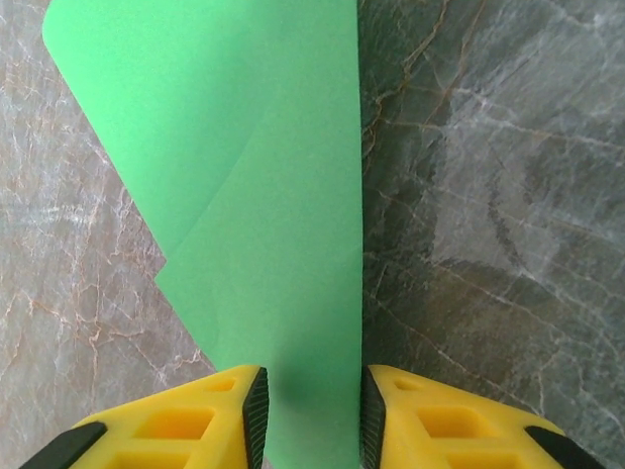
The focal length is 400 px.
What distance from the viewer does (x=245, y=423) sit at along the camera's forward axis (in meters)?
0.075

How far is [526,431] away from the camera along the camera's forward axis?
2.41 inches

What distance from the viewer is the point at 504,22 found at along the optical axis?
8.1 cm

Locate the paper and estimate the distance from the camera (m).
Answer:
(264, 175), 0.114 m

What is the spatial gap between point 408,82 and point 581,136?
0.123 feet

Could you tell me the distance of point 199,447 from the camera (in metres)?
0.057

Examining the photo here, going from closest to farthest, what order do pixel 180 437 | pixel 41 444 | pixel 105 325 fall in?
1. pixel 180 437
2. pixel 105 325
3. pixel 41 444

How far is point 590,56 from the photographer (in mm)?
74

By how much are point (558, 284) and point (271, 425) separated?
0.088m

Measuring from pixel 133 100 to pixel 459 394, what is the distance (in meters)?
0.137

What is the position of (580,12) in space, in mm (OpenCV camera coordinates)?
(50, -41, 74)

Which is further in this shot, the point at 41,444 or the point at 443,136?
the point at 41,444

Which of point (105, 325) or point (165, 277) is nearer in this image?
point (165, 277)

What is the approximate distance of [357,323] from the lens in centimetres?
10.3

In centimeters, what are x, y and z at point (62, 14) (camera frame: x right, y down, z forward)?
(-9.7, -8.5, 15.2)

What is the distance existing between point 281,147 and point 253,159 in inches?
0.40

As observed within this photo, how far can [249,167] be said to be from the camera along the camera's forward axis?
116 millimetres

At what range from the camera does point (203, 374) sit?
14.4 cm
